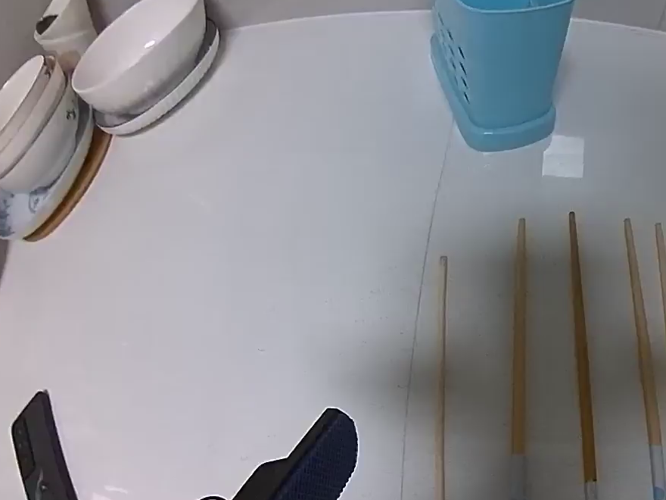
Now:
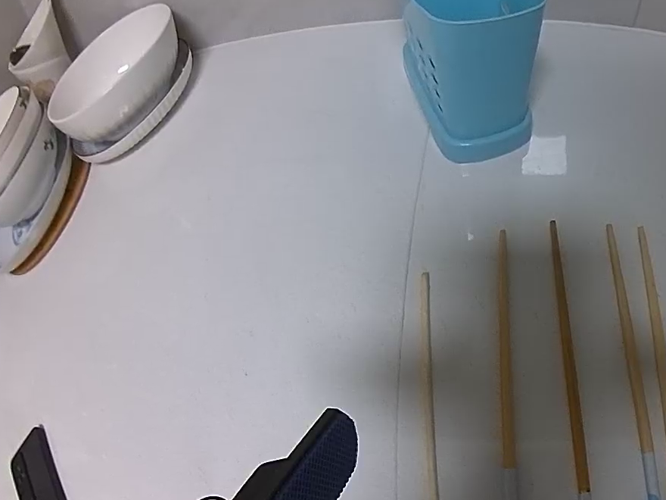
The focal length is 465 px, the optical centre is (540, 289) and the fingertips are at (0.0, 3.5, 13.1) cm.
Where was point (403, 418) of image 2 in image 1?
[414, 401]
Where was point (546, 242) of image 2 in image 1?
[565, 233]
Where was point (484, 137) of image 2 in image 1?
[508, 127]
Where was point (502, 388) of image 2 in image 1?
[514, 376]
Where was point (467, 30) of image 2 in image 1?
[497, 20]
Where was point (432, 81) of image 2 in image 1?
[460, 70]
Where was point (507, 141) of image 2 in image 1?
[530, 132]
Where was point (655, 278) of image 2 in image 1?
out of view
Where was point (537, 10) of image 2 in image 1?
[567, 4]
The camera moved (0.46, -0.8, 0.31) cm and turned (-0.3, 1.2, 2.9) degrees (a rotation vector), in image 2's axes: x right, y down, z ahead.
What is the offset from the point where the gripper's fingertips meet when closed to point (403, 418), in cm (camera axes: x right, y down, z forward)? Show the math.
Match in image 1: (414, 401)
Lens distortion: too large to triangulate
Depth by eye ≈ 27.0 cm
Right of the camera ≈ -8.4 cm
Down from the camera ≈ 7.9 cm
From the fingertips = (right, down, depth) - fingertips = (-8.4, 7.9, 27.0) - (0.0, 3.5, 13.1) = (-8.4, 4.4, 13.9) cm
Would the fingertips close on that exact spot? no
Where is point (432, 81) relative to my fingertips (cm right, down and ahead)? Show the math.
Match in image 1: (460, 70)
Lens distortion: large, but it has little effect on this depth
Corrected for the turn = (460, 70) rotated by (0.3, -1.2, -2.9) degrees = (439, 71)
Parallax in y = 71 - 81 = -10 px
Pixels from centre = 71 - 289 = -218 px
Depth = (focal length × move down - pixels from centre × move ahead) / parallax = (465 × (-0.8) - (-218) × 0.31) / (-10) = (-372 - (-67.58)) / (-10) = -304.42 / (-10) = 30.4 cm
Right of the camera ≈ -7.8 cm
Down from the camera ≈ -14.9 cm
From the fingertips = (right, down, depth) - fingertips = (-7.8, -14.9, 30.4) - (0.0, 3.5, 13.1) = (-7.8, -18.4, 17.3) cm
Would the fingertips close on that exact spot? no
